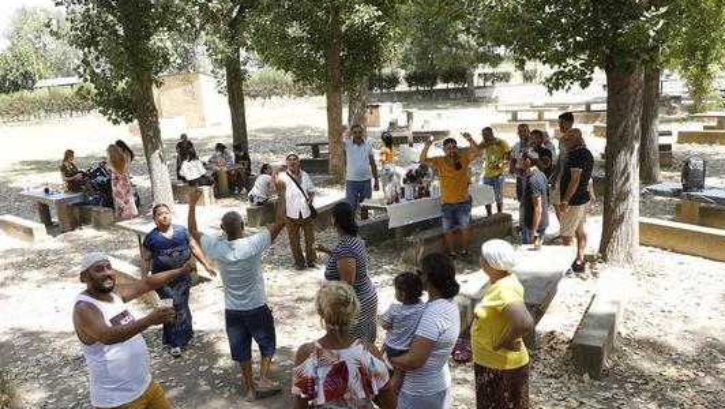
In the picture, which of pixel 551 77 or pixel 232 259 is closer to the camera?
pixel 232 259

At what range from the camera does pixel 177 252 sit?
5578 millimetres

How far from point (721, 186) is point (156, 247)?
400 inches

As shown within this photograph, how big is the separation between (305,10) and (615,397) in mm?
9756

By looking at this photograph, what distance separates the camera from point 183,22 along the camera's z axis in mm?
10667

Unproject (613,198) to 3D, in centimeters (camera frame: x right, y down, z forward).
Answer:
(295, -7, 753)

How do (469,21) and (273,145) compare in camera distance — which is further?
(273,145)

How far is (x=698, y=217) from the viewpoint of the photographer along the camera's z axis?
29.9 ft

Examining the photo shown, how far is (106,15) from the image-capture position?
990cm

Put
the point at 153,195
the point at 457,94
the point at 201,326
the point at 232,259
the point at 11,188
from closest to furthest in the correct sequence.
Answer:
the point at 232,259 < the point at 201,326 < the point at 153,195 < the point at 11,188 < the point at 457,94

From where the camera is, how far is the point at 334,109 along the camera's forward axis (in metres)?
13.7

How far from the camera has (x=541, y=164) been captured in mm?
7848

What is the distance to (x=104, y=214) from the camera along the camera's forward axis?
1092 centimetres

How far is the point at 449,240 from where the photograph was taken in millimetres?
8047

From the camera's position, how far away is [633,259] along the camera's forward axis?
302 inches

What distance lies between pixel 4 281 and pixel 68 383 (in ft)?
13.0

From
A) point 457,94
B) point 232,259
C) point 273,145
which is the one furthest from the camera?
point 457,94

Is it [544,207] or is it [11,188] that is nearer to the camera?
[544,207]

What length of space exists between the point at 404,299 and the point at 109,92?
8860 mm

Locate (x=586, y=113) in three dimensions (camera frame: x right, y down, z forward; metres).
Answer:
(7.64, -3.08, 21.98)

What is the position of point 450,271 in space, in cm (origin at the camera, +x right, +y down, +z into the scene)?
(46, 36, 332)

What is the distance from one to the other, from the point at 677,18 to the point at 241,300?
487 cm

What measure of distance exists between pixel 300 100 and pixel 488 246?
41.6 metres
